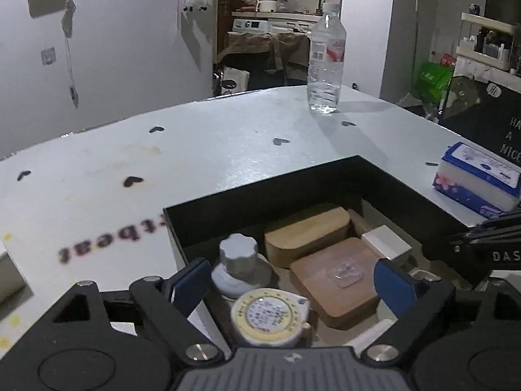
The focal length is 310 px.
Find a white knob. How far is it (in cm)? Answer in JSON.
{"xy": [237, 248], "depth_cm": 22.7}
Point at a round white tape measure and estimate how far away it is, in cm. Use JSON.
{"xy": [269, 317], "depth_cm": 20.0}
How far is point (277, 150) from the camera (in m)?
0.452
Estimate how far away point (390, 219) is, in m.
0.286
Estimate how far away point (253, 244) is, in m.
0.233
